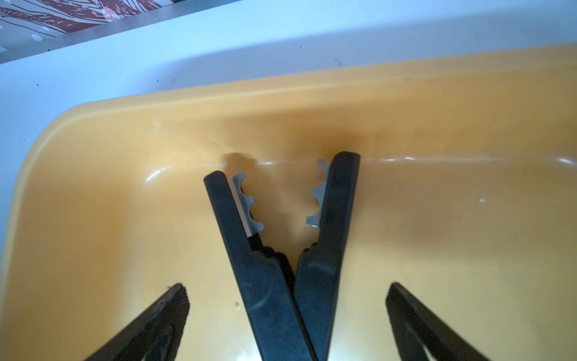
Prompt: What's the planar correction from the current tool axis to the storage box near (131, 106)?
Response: left 8.2 cm, then up 7.2 cm

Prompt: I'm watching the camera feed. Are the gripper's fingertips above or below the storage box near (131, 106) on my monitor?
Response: below

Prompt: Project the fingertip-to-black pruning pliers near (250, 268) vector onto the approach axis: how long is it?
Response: 2.6 cm

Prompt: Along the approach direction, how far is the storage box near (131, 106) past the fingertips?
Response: 4.6 cm

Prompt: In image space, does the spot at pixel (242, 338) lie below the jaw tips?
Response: yes

